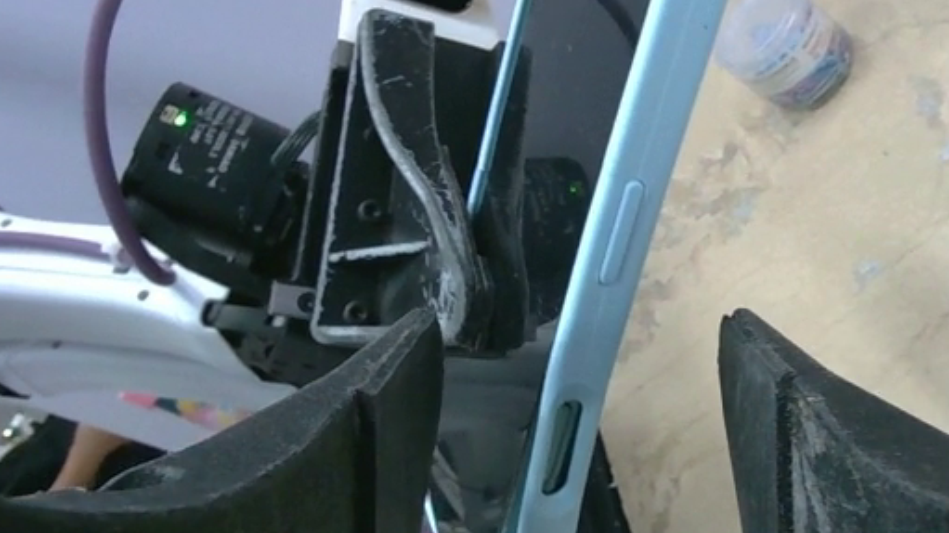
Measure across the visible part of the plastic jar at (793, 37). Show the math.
Actual size ≈ 5.4 cm
Endpoints: (750, 87), (819, 9)
Size in pixels = √((819 − 750)² + (87 − 9)²) = 104 px
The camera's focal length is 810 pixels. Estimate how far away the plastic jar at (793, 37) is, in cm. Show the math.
Depth = focal length × actual size / size in pixels = 810 × 5.4 / 104 = 42.1 cm
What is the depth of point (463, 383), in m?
0.18
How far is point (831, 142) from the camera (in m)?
0.44
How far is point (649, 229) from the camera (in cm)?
13.4
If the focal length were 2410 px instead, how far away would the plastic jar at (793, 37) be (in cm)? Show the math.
Depth = focal length × actual size / size in pixels = 2410 × 5.4 / 104 = 125.1 cm
